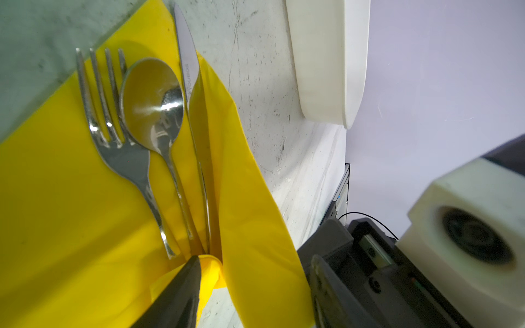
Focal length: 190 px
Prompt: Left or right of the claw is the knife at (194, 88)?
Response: left

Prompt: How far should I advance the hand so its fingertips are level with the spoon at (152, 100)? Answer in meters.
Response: 0.039 meters from the fingertips.

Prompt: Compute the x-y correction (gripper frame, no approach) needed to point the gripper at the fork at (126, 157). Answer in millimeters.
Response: Go 69 millimeters left and 45 millimeters up.

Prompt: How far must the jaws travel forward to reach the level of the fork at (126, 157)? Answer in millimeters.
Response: 28 millimeters more.

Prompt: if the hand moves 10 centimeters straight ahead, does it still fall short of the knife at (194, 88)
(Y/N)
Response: N

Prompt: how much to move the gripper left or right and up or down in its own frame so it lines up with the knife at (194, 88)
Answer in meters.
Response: Go 0.042 meters left and 0.073 meters up.

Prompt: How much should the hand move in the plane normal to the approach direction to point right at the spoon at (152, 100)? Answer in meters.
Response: You'd move 0.054 meters left and 0.071 meters up.

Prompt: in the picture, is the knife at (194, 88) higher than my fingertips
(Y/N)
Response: Y.

